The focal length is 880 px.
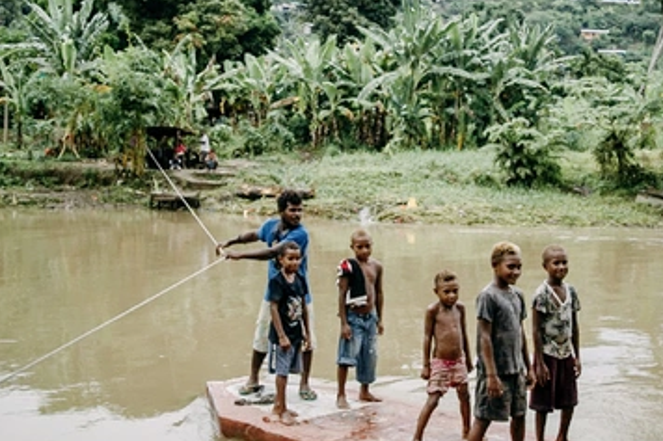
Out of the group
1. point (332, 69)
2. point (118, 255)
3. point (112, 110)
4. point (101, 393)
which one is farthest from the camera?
point (332, 69)

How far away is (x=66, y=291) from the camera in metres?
11.2

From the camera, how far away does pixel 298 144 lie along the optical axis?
27.4m

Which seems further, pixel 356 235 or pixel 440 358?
pixel 356 235

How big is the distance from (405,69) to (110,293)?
1469 cm

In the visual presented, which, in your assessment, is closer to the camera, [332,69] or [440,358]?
[440,358]

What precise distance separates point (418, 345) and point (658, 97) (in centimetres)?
1380

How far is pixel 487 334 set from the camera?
14.1 feet

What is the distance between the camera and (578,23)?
223ft

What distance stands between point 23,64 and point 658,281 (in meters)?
21.0

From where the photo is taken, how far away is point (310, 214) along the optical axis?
20.5 m

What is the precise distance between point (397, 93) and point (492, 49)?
3.61 meters

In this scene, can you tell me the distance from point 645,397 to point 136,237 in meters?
12.1

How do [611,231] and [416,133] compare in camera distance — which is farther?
[416,133]

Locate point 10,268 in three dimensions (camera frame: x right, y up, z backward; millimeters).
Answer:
(-4446, -673, -13007)

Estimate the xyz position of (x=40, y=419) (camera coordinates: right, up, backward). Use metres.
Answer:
(-1.93, -1.34, -6.23)

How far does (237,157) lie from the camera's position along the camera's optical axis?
2628 cm

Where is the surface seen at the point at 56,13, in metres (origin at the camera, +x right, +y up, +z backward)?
(-7.52, 5.74, -25.47)

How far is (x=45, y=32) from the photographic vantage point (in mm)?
25683

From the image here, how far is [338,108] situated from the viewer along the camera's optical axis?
1011 inches

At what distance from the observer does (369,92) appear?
2435 cm

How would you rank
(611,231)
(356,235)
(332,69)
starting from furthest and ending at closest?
(332,69) > (611,231) > (356,235)

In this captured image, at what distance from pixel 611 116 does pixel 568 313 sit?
659 inches
